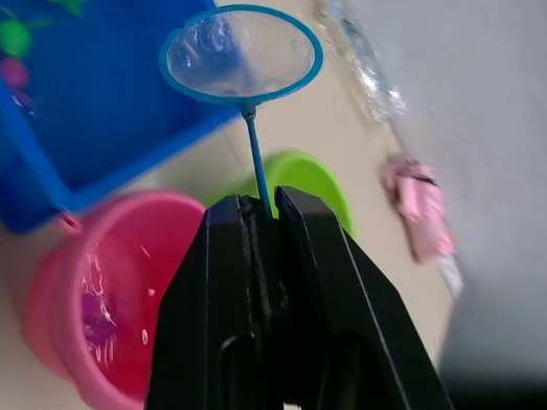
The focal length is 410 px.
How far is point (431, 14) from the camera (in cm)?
65.6
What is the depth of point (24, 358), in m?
0.227
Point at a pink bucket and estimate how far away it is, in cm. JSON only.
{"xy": [98, 288], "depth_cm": 24.8}
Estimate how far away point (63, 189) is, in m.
0.208
